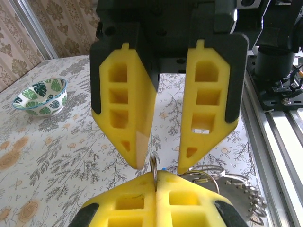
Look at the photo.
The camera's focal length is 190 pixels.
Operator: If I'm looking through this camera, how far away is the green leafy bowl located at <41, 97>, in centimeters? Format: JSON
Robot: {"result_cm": 46.8}
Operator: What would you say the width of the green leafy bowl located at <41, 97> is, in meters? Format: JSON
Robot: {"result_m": 0.121}
